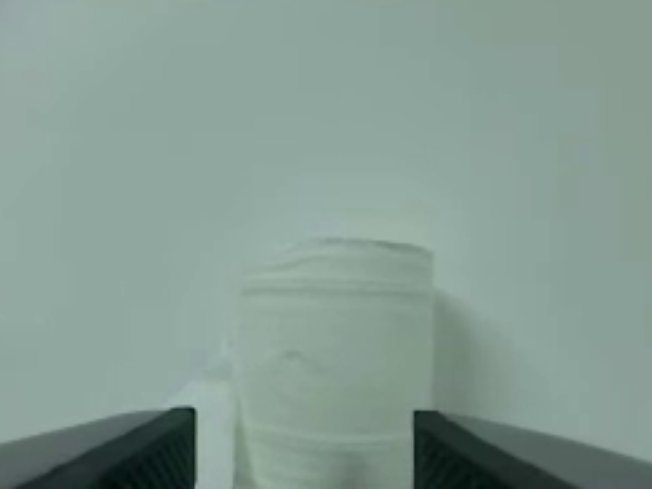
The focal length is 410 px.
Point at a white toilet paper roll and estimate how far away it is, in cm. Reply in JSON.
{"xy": [336, 322], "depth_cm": 14.0}
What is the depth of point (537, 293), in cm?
17.1
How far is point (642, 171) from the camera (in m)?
0.15
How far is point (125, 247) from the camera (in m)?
0.34
